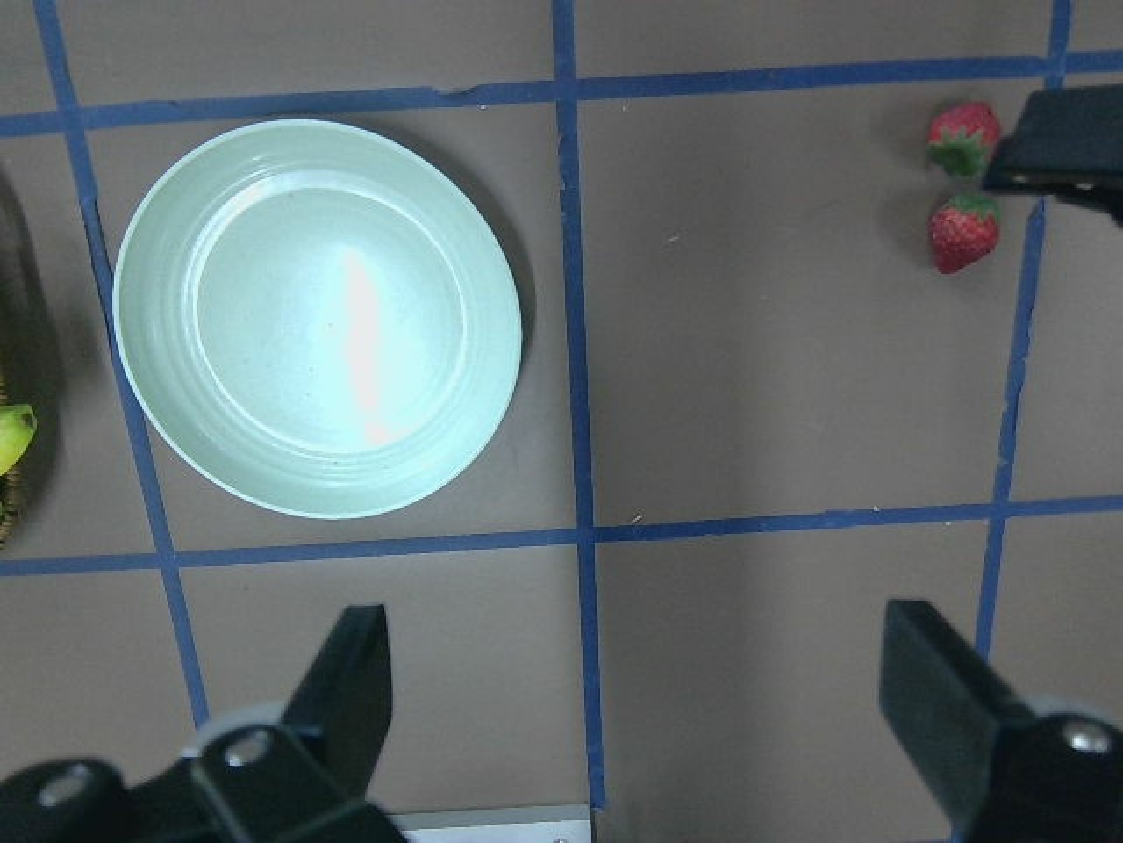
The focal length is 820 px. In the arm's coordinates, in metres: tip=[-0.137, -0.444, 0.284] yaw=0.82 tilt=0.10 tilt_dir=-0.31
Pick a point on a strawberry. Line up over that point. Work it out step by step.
Strawberry: pixel (965, 223)
Spot straight below the gripper: (585, 334)
Gap right in the picture: about 0.183 m
Gap up in the picture: about 0.053 m
Picture right, in the arm's axes = (cos(yaw), sin(yaw)) = (cos(0.82), sin(0.82)) = (0.682, 0.731)
Picture up, in the arm's axes = (-sin(yaw), cos(yaw)) = (-0.731, 0.682)
Move = gap right * picture right + gap up * picture up = 0.183 * (0.682, 0.731) + 0.053 * (-0.731, 0.682) = (0.086, 0.170) m
New position = tip + move = (-0.137, -0.444) + (0.086, 0.170) = (-0.051, -0.274) m
Length of the move = sqrt(0.086^2 + 0.170^2) = 0.191 m
Already lined up (within 0.02 m)? 0.191 >= 0.02, so no
